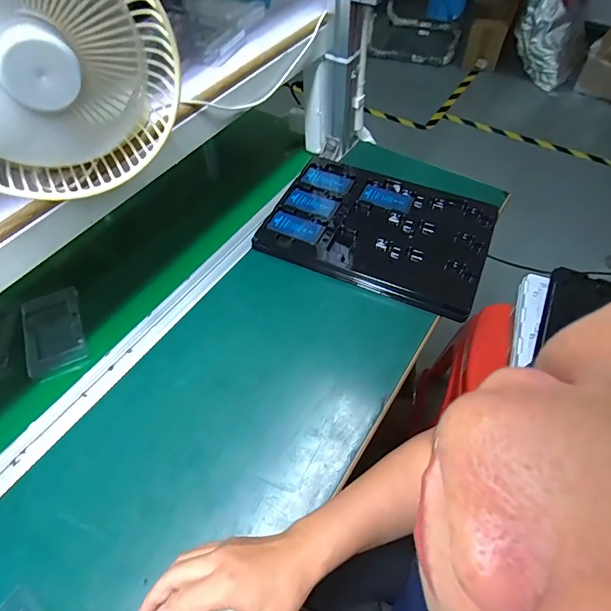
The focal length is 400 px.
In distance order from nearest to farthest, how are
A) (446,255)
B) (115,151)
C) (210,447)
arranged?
(115,151) → (210,447) → (446,255)

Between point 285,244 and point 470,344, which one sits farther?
point 470,344

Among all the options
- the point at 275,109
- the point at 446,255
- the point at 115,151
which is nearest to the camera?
the point at 115,151

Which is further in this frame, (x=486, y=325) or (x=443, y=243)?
(x=486, y=325)

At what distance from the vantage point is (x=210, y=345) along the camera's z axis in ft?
1.751

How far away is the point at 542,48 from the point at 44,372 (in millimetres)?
2166

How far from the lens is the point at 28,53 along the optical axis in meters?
0.277

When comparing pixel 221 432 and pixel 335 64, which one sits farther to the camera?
pixel 335 64

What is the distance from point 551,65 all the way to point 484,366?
164.3cm

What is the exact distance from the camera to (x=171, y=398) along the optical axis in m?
0.487

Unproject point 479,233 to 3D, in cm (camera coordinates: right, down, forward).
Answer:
(26.5, -11.0, 61.6)

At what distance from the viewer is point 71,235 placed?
42.3 cm

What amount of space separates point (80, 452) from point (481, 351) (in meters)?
0.724

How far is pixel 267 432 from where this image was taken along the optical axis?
0.473 metres

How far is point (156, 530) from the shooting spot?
0.414 meters

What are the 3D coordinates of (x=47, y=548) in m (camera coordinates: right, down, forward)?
(-0.258, 0.243, 0.403)

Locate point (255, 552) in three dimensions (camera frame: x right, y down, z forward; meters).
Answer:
(-0.043, 0.214, 0.349)

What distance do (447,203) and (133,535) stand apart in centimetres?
62.3

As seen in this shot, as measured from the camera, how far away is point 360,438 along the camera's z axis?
468 millimetres

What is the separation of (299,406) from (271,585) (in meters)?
0.194

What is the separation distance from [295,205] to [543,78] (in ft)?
5.892

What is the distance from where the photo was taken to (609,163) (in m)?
1.632

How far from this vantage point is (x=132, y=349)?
1.769 feet
